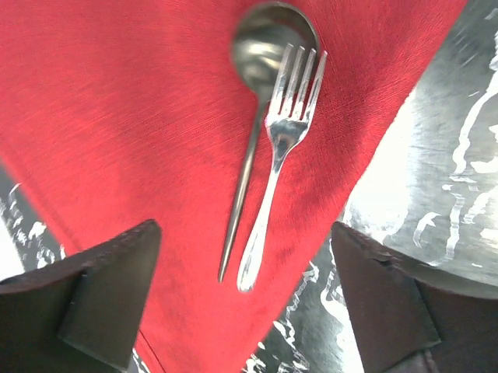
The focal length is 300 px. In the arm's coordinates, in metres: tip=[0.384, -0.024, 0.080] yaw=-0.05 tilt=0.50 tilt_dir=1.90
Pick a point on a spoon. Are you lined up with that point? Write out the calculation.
Spoon: pixel (274, 25)
Going straight down, the gripper lands at: (266, 179)
Error right in the picture ≈ 0.003 m
Error up in the picture ≈ 0.093 m
Picture right, in the arm's axes = (cos(yaw), sin(yaw)) = (cos(-0.05), sin(-0.05)) = (0.999, -0.050)
Picture up, in the arm's axes = (-sin(yaw), cos(yaw)) = (0.050, 0.999)
Move = error right × picture right + error up × picture up = 0.003 × (0.999, -0.050) + 0.093 × (0.050, 0.999) = (0.008, 0.093) m
Goal = tip + move = (0.384, -0.024) + (0.008, 0.093) = (0.392, 0.069) m
Length of the move = √(0.008² + 0.093²) = 0.093 m
Lined up (within 0.02 m)? 0.093 ≥ 0.02, so no
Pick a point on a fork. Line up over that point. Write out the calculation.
Fork: pixel (285, 122)
Going straight down, the gripper lands at: (266, 179)
Error right in the picture ≈ 0.012 m
Error up in the picture ≈ 0.042 m
Picture right, in the arm's axes = (cos(yaw), sin(yaw)) = (cos(-0.05), sin(-0.05)) = (0.999, -0.050)
Picture up, in the arm's axes = (-sin(yaw), cos(yaw)) = (0.050, 0.999)
Move = error right × picture right + error up × picture up = 0.012 × (0.999, -0.050) + 0.042 × (0.050, 0.999) = (0.014, 0.041) m
Goal = tip + move = (0.384, -0.024) + (0.014, 0.041) = (0.398, 0.017) m
Length of the move = √(0.014² + 0.041²) = 0.043 m
Lined up before the move (within 0.02 m)? 0.043 ≥ 0.02, so no
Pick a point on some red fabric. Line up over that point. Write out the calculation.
Red fabric: pixel (127, 113)
Going straight down, the gripper lands at: (266, 179)
Error right in the picture ≈ -0.102 m
Error up in the picture ≈ 0.040 m
Picture right, in the arm's axes = (cos(yaw), sin(yaw)) = (cos(-0.05), sin(-0.05)) = (0.999, -0.050)
Picture up, in the arm's axes = (-sin(yaw), cos(yaw)) = (0.050, 0.999)
Move = error right × picture right + error up × picture up = -0.102 × (0.999, -0.050) + 0.040 × (0.050, 0.999) = (-0.100, 0.045) m
Goal = tip + move = (0.384, -0.024) + (-0.100, 0.045) = (0.284, 0.021) m
Length of the move = √((-0.100)² + 0.045²) = 0.110 m
Lined up before the move (within 0.02 m)? 0.110 ≥ 0.02, so no
